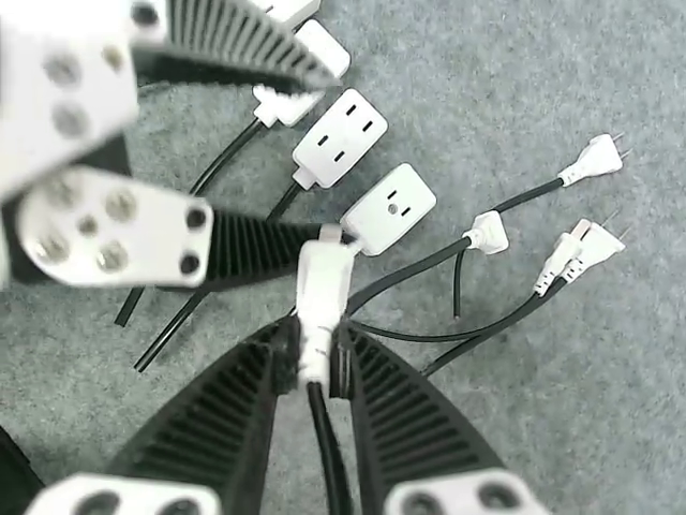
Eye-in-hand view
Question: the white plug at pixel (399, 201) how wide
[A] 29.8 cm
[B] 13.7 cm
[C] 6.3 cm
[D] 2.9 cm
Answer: [D]

